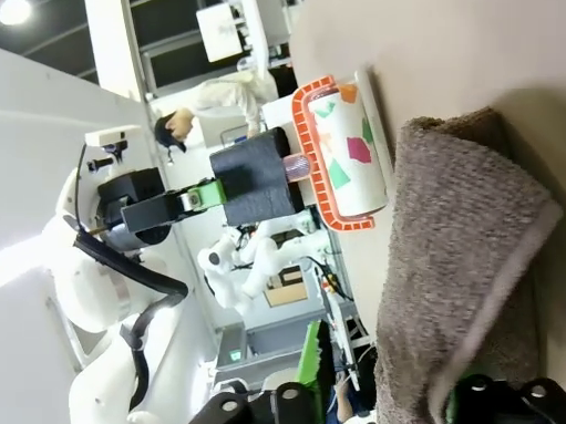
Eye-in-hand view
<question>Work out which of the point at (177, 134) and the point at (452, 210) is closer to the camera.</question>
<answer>the point at (452, 210)</answer>
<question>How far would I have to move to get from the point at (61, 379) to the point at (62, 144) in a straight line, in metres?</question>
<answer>around 1.96m</answer>
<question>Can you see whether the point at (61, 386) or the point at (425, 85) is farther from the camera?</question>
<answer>the point at (61, 386)</answer>
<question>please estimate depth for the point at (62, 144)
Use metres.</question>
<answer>around 3.12m</answer>
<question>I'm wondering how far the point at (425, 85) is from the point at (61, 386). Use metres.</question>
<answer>around 2.69m</answer>
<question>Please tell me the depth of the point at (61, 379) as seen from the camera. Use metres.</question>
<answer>around 2.16m</answer>
